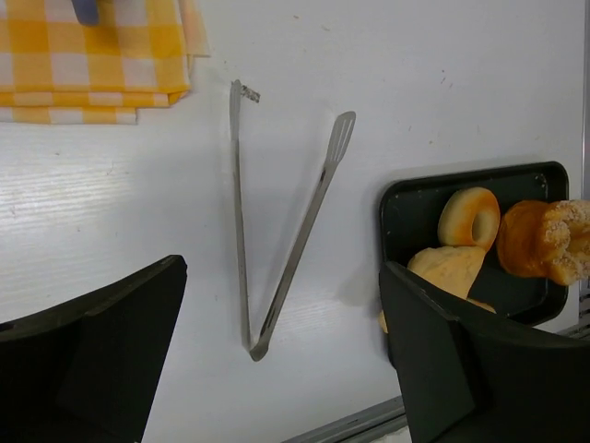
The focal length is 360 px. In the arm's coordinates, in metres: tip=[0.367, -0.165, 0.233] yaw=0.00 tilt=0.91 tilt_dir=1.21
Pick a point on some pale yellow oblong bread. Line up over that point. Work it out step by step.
Pale yellow oblong bread: pixel (452, 268)
Spot straight below the gripper: (195, 229)
Gap right in the picture ≈ 0.274 m
Gap up in the picture ≈ -0.046 m
Picture right, in the arm's axes = (cos(yaw), sin(yaw)) = (cos(0.00), sin(0.00)) = (1.000, 0.000)
Picture up, in the arm's axes = (-sin(yaw), cos(yaw)) = (0.000, 1.000)
Move = gap right · picture right + gap up · picture up = 0.274 · (1.000, 0.000) + (-0.046) · (0.000, 1.000) = (0.274, -0.046) m
Goal = tip + move = (0.367, -0.165) + (0.274, -0.046) = (0.641, -0.211) m
Length of the move = √(0.274² + (-0.046)²) = 0.278 m
Lined up to begin with (within 0.02 m)? 0.278 ≥ 0.02, so no
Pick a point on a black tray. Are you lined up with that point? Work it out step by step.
Black tray: pixel (412, 203)
Spot straight below the gripper: (195, 229)
Gap right in the picture ≈ 0.261 m
Gap up in the picture ≈ 0.027 m
Picture right, in the arm's axes = (cos(yaw), sin(yaw)) = (cos(0.00), sin(0.00)) = (1.000, 0.000)
Picture up, in the arm's axes = (-sin(yaw), cos(yaw)) = (0.000, 1.000)
Move = gap right · picture right + gap up · picture up = 0.261 · (1.000, 0.000) + 0.027 · (0.000, 1.000) = (0.261, 0.027) m
Goal = tip + move = (0.367, -0.165) + (0.261, 0.027) = (0.628, -0.138) m
Length of the move = √(0.261² + 0.027²) = 0.262 m
Lined up (within 0.02 m)? 0.262 ≥ 0.02, so no
